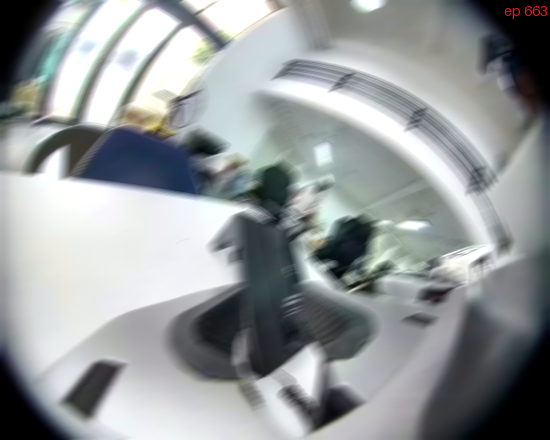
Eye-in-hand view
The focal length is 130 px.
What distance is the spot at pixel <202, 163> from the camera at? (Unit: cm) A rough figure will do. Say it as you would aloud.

One hundred twenty-six centimetres.

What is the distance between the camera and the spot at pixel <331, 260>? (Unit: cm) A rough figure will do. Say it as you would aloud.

One hundred thirty-six centimetres.

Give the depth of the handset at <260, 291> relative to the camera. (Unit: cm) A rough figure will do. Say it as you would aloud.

Fourteen centimetres.

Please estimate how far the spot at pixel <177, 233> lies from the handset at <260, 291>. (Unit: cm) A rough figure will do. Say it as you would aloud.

Seventeen centimetres.

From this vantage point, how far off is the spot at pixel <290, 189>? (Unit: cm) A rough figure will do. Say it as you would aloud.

One hundred forty-three centimetres.

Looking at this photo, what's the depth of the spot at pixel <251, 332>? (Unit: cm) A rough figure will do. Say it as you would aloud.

Ten centimetres.

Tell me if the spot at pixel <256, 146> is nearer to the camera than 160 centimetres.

No.

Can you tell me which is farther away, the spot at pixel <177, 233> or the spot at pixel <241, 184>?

The spot at pixel <241, 184>.

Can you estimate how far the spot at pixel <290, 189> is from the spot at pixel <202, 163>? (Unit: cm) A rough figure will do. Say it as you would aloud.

One hundred three centimetres.

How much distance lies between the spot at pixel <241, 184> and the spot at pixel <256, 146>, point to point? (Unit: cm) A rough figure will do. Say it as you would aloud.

One hundred thirty-eight centimetres.

